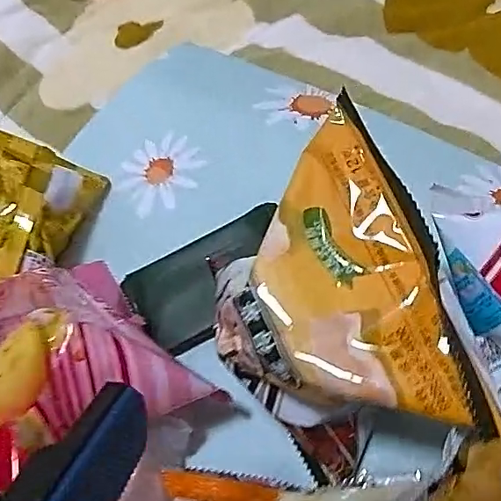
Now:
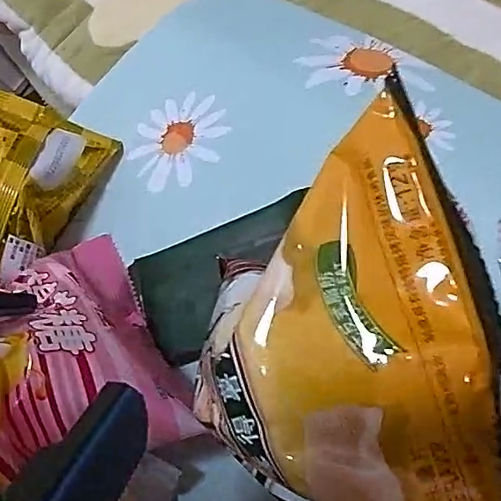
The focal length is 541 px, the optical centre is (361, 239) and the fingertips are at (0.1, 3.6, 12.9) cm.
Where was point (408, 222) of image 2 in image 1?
[363, 191]
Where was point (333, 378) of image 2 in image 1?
[324, 295]
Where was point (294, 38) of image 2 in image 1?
[251, 87]
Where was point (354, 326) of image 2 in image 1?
[333, 261]
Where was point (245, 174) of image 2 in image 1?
[220, 196]
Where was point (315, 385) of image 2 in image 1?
[311, 300]
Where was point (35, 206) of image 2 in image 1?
[46, 227]
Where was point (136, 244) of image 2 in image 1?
[127, 263]
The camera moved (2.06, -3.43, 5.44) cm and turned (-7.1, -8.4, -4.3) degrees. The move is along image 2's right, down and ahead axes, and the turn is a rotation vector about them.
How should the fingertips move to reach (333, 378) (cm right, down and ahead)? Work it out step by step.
Same point in image 1: (324, 295)
Lens distortion: small
Corrected for the turn = (324, 295) rotated by (7.1, 8.4, 4.3) degrees = (402, 228)
Shift in y = 228 - 378 = -150 px
Pixels from centre = 228 - 239 = -11 px
Depth = (focal length × move down - pixels from centre × move ahead) / shift = (541 × (-3.43) - (-11) × 5.44) / (-150) = (-1855.63 - (-59.84)) / (-150) = -1795.79 / (-150) = 12.0 cm
Right of the camera = (x - centre x) × depth / focal length = (333 - 361) × 12.0 / 541 = -0.6 cm
Down from the camera = (y - centre y) × depth / focal length = (378 - 239) × 12.0 / 541 = 3.1 cm
From the fingertips = (right, down, depth) - fingertips = (-0.6, 3.1, 12.0) - (0.1, 3.6, 12.9) = (-0.7, -0.5, -0.9) cm
Between the fingers? yes
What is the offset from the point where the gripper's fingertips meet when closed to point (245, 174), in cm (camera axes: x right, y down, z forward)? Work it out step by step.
Same point in image 1: (220, 196)
Lens distortion: small
Corrected for the turn = (220, 196) rotated by (7.1, 8.4, 4.3) degrees = (306, 122)
Shift in x = 306 - 245 = 61 px
Pixels from centre = 306 - 361 = -55 px
Depth = (focal length × move right - pixels from centre × move ahead) / shift = (541 × 2.06 - (-55) × 5.44) / 61 = (1114.46 - (-299.2)) / 61 = 1413.66 / 61 = 23.2 cm
Right of the camera = (x - centre x) × depth / focal length = (245 - 361) × 23.2 / 541 = -5.0 cm
Down from the camera = (y - centre y) × depth / focal length = (174 - 239) × 23.2 / 541 = -2.8 cm
From the fingertips = (right, down, depth) - fingertips = (-5.0, -2.8, 23.2) - (0.1, 3.6, 12.9) = (-5.1, -6.4, 10.3) cm
Between the fingers? no
